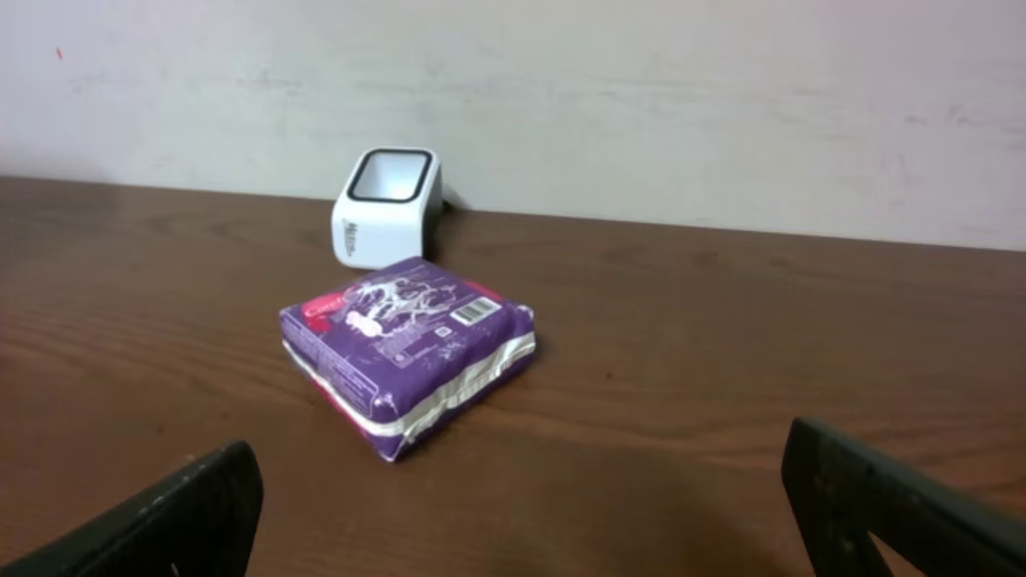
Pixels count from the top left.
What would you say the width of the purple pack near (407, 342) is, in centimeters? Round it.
About 12 centimeters, judging by the image.
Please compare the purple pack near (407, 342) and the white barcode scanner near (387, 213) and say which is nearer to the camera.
The purple pack, by the look of it.
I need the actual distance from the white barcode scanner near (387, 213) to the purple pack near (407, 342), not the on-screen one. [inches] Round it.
My estimate is 8 inches.
